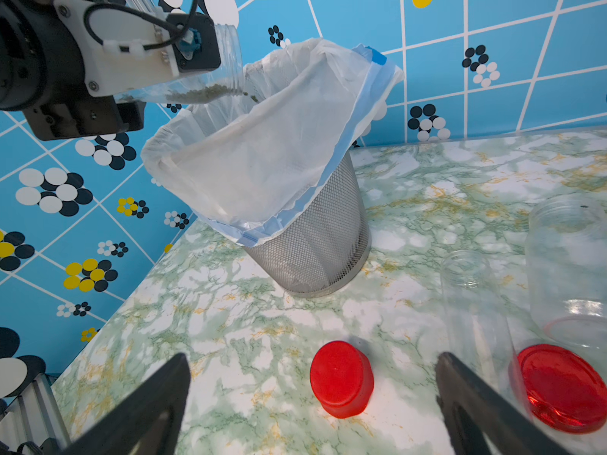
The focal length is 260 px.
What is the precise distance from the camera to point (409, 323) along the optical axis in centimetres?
32.0

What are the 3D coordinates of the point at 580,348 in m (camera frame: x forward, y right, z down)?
(0.243, 0.266, 0.109)

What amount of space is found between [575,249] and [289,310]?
1.220 feet

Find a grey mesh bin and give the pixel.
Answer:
(321, 243)

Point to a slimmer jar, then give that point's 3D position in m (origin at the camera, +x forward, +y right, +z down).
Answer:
(475,314), at (0.297, 0.201, 0.095)

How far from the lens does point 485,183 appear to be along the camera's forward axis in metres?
0.410

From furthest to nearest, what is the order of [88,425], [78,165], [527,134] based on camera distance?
[78,165] > [527,134] > [88,425]

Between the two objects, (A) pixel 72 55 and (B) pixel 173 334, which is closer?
(A) pixel 72 55

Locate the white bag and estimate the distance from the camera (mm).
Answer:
[262,157], 216 mm

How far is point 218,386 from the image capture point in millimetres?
367

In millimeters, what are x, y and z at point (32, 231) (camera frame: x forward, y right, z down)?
(532, -562, 7)

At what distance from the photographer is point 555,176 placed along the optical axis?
369mm

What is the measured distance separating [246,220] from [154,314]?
414mm

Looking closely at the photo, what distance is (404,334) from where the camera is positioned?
31.5cm

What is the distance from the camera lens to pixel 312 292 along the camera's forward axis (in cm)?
38.3

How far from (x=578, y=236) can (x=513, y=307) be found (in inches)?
4.89

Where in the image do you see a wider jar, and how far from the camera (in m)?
(581, 267), 0.283 m

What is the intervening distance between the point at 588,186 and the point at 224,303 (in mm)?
578

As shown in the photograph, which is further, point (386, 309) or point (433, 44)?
point (433, 44)

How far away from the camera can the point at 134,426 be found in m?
0.069

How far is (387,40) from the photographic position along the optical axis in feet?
1.549
